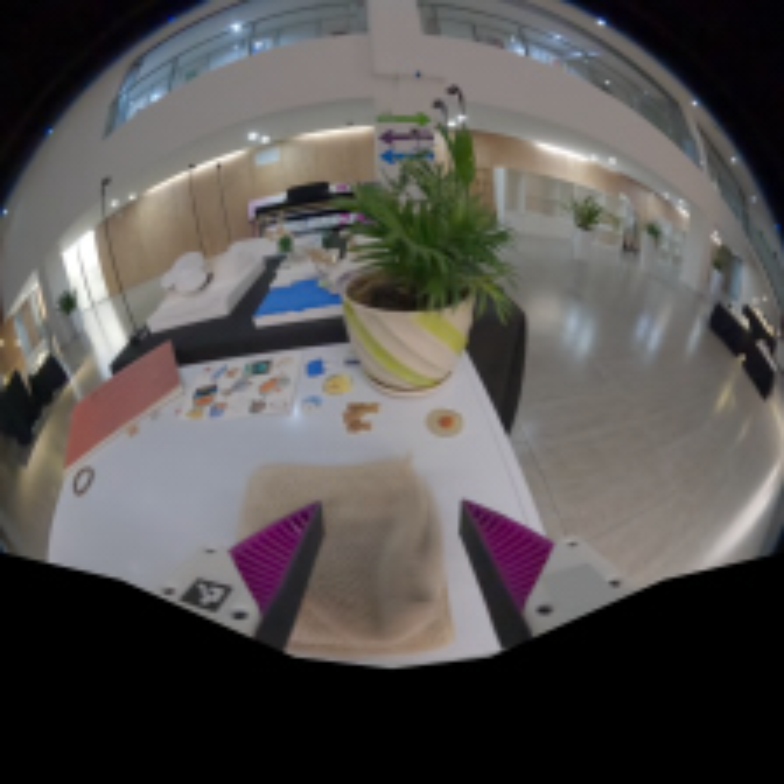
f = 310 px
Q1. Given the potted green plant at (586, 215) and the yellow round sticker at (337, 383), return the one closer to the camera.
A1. the yellow round sticker

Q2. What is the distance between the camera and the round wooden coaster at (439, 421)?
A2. 41.1 centimetres

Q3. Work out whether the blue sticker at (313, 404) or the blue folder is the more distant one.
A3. the blue folder

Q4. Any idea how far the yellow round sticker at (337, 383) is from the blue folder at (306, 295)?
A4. 37.8 centimetres

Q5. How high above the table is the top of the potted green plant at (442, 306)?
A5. 34.3 centimetres

